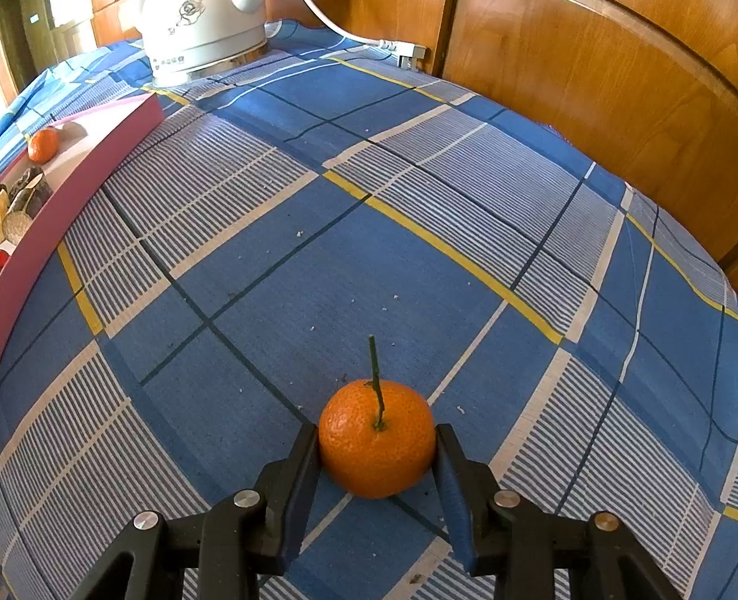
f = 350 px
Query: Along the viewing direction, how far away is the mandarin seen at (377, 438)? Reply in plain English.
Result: The range from the camera to the mandarin seen at (377, 438) is 9.7 cm.
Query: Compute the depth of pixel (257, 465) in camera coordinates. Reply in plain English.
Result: Pixel (257, 465) lies at roughly 11.4 cm from the camera.
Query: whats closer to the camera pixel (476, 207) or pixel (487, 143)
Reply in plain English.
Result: Looking at pixel (476, 207) and pixel (487, 143), what sits nearer the lens is pixel (476, 207).
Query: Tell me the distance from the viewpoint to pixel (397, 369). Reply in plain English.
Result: Measured from the camera, pixel (397, 369) is 14.1 cm away.
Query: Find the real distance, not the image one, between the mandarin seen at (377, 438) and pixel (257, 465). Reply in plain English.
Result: Measured in 3D, the distance from the mandarin seen at (377, 438) to pixel (257, 465) is 5.3 cm.
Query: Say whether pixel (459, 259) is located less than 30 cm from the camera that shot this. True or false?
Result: True.
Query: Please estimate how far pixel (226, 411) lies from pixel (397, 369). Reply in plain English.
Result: The estimated distance from pixel (397, 369) to pixel (226, 411) is 7.2 cm.
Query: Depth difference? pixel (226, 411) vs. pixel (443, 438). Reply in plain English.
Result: The depth of pixel (226, 411) exceeds that of pixel (443, 438) by 2.1 cm.
